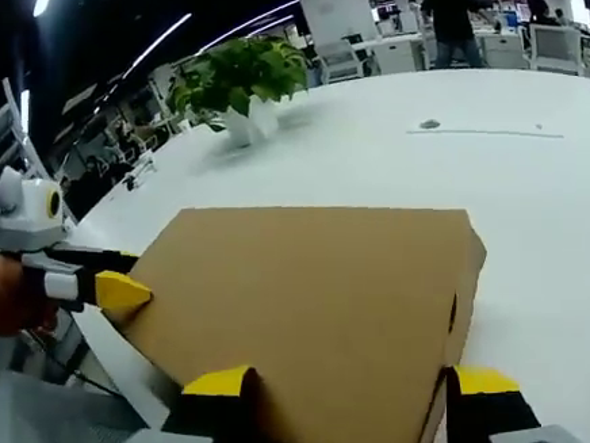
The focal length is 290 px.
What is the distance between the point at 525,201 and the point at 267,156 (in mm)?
523

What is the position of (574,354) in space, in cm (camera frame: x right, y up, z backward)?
(19.7, -9.4, -11.3)

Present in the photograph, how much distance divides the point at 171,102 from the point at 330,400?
0.766 meters

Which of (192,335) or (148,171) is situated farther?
(148,171)

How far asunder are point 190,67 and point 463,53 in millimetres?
2604

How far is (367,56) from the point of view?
3.021 metres

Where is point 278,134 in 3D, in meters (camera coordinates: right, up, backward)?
(-0.051, 0.233, -0.747)

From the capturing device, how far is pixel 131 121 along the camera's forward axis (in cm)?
579.3

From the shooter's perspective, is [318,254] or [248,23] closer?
[318,254]

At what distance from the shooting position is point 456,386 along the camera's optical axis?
7.5cm

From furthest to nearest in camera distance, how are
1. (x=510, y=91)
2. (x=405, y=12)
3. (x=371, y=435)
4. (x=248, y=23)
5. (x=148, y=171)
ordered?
(x=248, y=23) > (x=405, y=12) > (x=148, y=171) > (x=510, y=91) > (x=371, y=435)

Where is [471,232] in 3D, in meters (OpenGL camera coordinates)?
(0.095, -0.005, -0.134)

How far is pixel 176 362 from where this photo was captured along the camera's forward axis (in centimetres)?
14.0

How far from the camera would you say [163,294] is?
0.196 m

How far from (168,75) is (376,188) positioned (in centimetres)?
730.8

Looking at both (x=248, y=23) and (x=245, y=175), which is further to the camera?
(x=248, y=23)

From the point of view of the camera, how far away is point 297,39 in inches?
203.71

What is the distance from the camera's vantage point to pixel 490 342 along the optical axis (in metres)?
0.159

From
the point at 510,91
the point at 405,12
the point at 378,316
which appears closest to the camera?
the point at 378,316

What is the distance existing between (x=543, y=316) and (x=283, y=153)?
1.812 ft

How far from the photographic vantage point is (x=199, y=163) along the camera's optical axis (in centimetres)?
85.2

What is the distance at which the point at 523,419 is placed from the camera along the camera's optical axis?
46 mm

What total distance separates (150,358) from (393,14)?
634.3 centimetres
